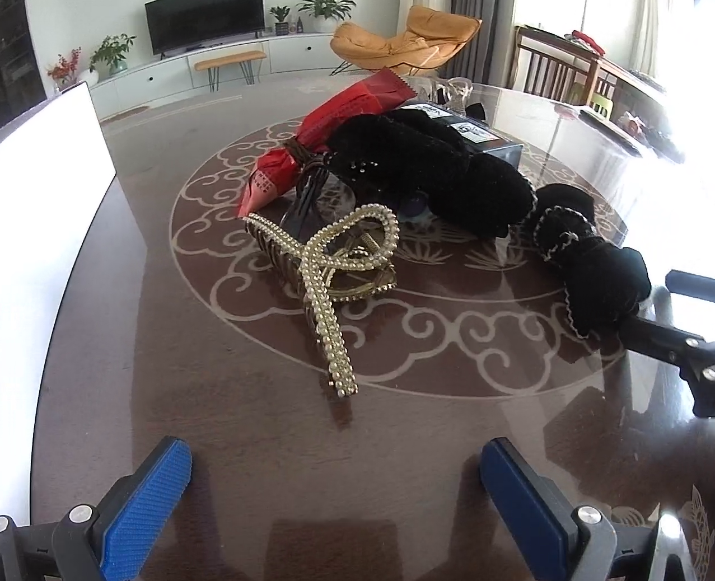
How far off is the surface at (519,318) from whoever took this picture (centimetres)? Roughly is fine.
15 cm.

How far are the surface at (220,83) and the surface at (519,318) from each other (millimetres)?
2751 mm.

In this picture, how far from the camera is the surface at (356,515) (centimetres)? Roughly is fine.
9 cm.

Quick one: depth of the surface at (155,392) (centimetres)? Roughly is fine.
12 cm.

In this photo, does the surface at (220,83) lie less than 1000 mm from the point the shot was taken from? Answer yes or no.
No.

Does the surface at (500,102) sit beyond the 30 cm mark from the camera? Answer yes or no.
Yes.

